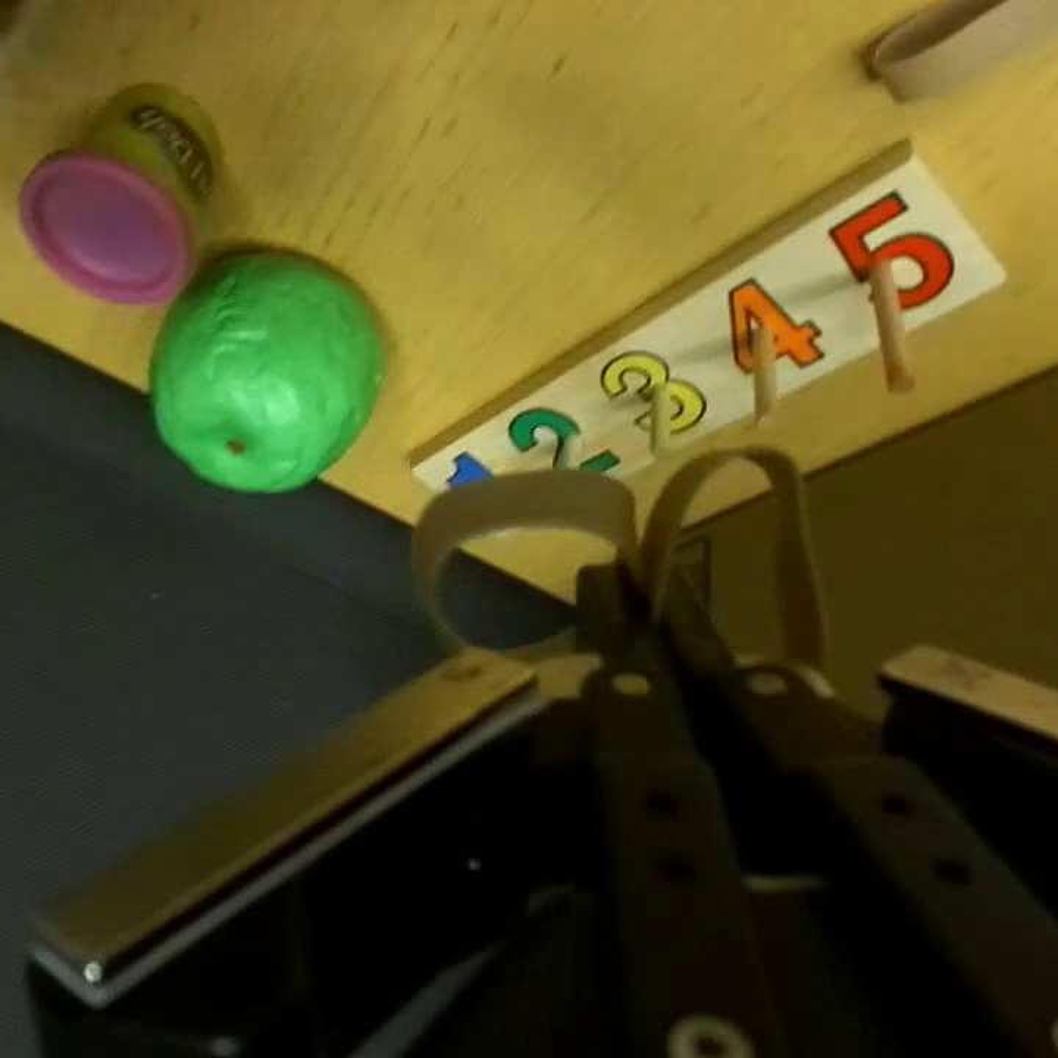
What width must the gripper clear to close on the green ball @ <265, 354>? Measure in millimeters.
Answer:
I'd estimate 72 millimeters.
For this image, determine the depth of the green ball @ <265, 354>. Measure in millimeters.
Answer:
Roughly 332 millimeters from the viewpoint.
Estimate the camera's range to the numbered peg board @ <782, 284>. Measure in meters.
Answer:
I'd estimate 0.328 meters.
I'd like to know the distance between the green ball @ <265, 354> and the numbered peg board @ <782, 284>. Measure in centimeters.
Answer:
My estimate is 16.0 centimeters.
